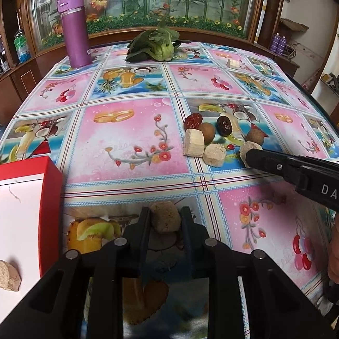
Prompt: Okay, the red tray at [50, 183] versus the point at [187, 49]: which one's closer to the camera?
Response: the red tray at [50, 183]

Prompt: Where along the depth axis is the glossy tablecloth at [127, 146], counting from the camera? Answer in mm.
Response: 164 millimeters

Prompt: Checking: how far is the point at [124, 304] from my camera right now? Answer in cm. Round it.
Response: 8 centimeters

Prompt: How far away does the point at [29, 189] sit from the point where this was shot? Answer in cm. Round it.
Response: 11 centimeters

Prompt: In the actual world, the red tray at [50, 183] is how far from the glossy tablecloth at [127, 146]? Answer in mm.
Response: 88 millimeters

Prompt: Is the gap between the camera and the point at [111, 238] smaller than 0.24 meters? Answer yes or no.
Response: yes

